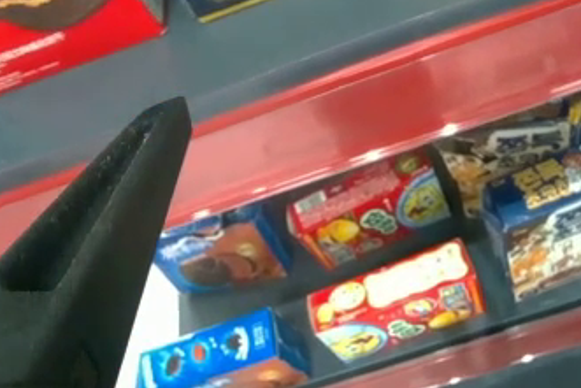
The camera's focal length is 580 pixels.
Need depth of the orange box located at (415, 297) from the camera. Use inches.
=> Its depth is about 19.6 in.
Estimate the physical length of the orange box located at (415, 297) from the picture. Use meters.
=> My estimate is 0.147 m.
